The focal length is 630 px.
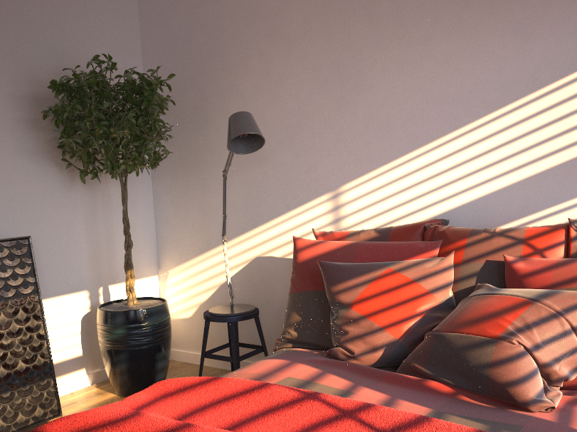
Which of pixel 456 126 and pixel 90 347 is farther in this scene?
pixel 90 347

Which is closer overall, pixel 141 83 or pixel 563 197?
pixel 563 197

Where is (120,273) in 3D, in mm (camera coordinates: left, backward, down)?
(1126, -4246, 391)

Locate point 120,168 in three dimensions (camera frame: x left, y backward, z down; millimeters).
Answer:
(941, -3584, -263)

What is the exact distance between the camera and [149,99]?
3.60m

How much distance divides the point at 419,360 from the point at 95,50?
2963 millimetres

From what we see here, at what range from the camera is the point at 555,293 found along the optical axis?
2.20 metres

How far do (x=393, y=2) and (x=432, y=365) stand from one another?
1977 mm

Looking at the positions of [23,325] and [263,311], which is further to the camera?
[263,311]

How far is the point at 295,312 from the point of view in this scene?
9.57 ft

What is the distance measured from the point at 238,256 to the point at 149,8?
5.83 ft

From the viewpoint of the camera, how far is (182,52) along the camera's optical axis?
4203mm

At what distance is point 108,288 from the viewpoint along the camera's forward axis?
164 inches

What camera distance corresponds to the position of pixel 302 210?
3.75 metres

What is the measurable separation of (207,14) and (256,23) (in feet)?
1.32

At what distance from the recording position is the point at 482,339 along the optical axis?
2089 millimetres

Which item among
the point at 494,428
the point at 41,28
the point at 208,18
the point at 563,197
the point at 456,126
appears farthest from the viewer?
the point at 208,18

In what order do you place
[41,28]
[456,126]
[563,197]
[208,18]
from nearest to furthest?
1. [563,197]
2. [456,126]
3. [41,28]
4. [208,18]

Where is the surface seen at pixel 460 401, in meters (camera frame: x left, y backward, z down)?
(-0.57, -2.04, 0.62)

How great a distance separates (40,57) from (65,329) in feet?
5.36

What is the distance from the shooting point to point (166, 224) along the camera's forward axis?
443 cm

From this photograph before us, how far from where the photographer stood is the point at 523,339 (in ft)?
6.69

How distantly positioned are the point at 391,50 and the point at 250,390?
210cm
